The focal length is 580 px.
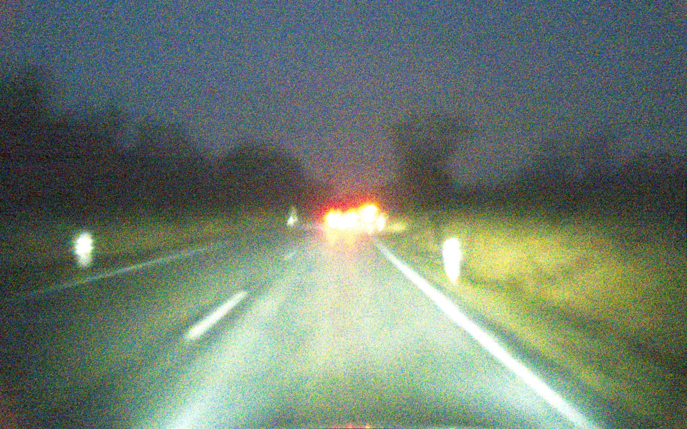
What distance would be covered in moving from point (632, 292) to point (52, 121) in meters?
28.0

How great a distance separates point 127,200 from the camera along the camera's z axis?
2959cm

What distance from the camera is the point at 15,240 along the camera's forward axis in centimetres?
1703

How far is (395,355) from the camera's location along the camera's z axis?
6.18 m

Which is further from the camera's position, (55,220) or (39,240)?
(55,220)

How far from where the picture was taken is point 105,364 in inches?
227

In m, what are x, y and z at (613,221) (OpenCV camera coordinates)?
(6.88, 0.26, 15.04)

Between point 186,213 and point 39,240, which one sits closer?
point 39,240

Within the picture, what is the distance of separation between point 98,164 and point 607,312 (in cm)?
2301

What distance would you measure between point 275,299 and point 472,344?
4.13 m

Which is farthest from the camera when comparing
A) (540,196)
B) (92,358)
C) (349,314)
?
(540,196)

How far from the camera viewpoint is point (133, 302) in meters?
9.52

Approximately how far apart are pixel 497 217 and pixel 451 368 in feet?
71.0

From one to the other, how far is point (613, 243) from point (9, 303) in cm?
1262

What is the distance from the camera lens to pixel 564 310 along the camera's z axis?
33.4ft

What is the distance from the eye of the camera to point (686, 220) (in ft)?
39.0

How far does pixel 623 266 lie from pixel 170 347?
9.27 m

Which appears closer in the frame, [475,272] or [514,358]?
[514,358]

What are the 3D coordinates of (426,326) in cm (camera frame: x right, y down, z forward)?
(108, 154, 806)

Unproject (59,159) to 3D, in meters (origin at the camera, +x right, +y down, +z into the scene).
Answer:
(-11.60, -1.94, 23.11)

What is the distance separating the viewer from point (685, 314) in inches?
339

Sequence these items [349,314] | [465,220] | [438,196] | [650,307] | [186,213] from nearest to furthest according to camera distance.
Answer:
[349,314] → [650,307] → [465,220] → [186,213] → [438,196]

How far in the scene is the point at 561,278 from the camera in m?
13.2
